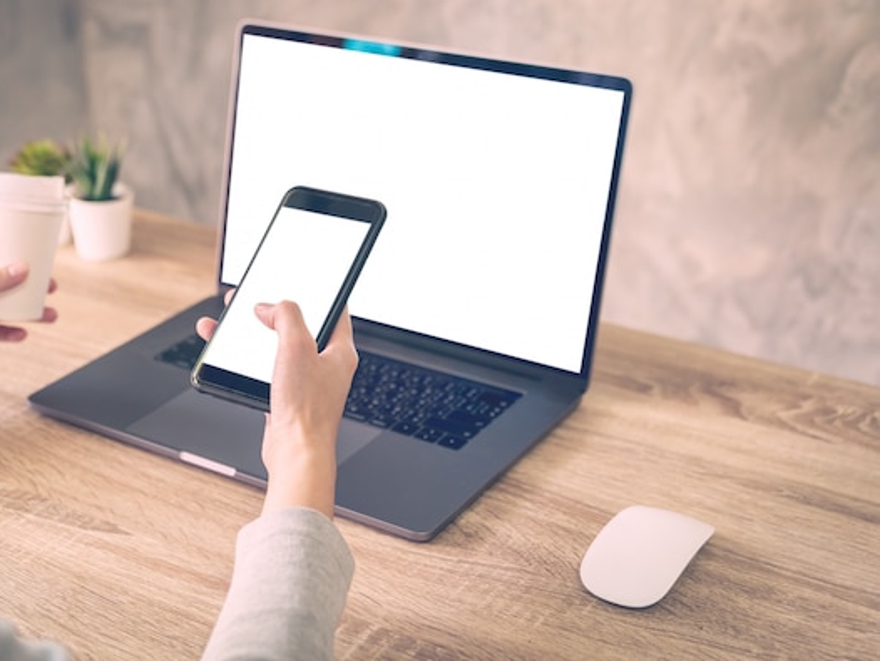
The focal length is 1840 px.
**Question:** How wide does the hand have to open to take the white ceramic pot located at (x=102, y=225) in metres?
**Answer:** 0.07 m.

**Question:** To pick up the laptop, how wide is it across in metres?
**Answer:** 0.33 m.

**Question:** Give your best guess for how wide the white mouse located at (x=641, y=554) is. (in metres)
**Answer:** 0.06 m.

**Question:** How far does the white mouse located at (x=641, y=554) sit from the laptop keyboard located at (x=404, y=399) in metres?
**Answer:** 0.24 m.

